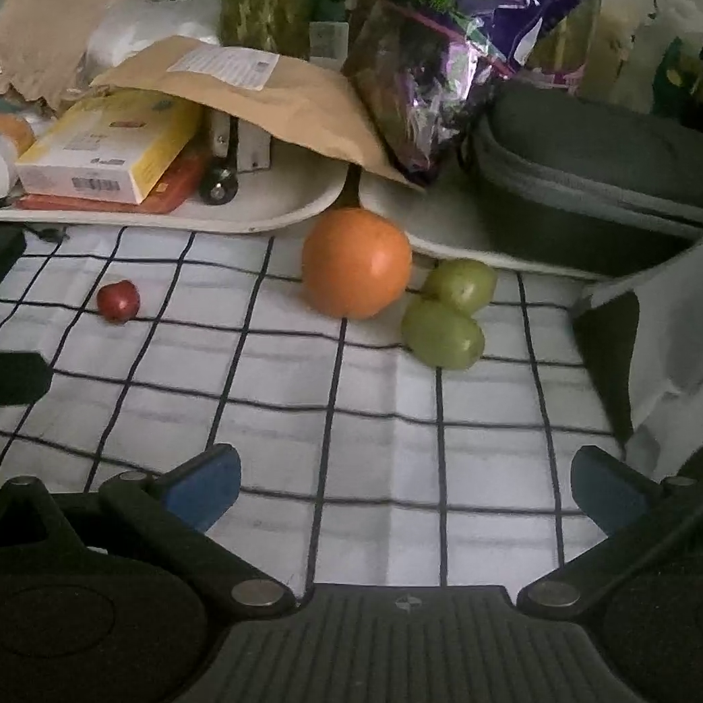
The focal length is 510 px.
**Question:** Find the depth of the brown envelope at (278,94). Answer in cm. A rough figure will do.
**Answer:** Roughly 26 cm.

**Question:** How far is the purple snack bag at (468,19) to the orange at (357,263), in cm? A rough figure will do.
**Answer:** Roughly 17 cm.

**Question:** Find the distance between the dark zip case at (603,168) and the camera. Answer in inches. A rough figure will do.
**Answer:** Roughly 9 in.

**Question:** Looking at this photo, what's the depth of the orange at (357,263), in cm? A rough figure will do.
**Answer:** Roughly 22 cm.

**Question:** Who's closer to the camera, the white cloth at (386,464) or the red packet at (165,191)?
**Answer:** The white cloth.

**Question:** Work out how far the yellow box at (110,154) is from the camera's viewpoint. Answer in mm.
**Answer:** Roughly 265 mm.

